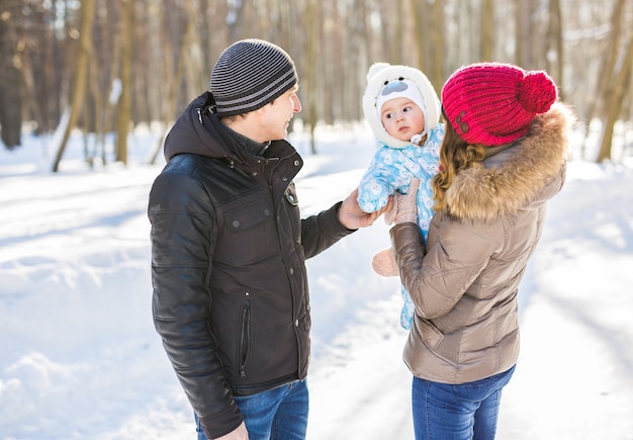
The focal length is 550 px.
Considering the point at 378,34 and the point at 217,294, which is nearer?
the point at 217,294

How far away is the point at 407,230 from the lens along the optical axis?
192 cm

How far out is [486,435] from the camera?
2059 millimetres

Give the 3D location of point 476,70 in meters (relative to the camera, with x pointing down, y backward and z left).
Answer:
(-0.47, -1.72, -0.50)

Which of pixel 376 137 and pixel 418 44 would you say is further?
pixel 418 44

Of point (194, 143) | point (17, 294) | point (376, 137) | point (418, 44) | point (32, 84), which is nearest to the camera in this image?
point (194, 143)

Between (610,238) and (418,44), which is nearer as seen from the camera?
(610,238)

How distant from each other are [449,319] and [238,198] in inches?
32.0

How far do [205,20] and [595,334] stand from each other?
50.4 ft

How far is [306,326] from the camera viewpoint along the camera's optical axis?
191 centimetres

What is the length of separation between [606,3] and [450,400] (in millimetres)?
40642

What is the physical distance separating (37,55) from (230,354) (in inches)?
963

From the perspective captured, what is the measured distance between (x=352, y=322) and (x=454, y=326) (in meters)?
2.87

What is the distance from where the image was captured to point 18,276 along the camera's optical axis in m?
3.70

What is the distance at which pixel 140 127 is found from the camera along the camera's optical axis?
38.8 meters

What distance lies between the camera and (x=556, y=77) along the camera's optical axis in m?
12.5

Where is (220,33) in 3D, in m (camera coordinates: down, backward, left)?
(-9.31, -27.44, 4.78)

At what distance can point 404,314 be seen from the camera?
213 centimetres

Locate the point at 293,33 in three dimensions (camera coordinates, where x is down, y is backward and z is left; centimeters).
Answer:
(-839, -2475, 103)

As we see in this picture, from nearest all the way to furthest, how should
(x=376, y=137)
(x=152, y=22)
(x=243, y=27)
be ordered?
(x=376, y=137) < (x=243, y=27) < (x=152, y=22)

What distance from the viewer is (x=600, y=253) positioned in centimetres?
651

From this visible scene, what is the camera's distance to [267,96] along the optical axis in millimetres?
1688

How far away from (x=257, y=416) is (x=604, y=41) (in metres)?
16.9
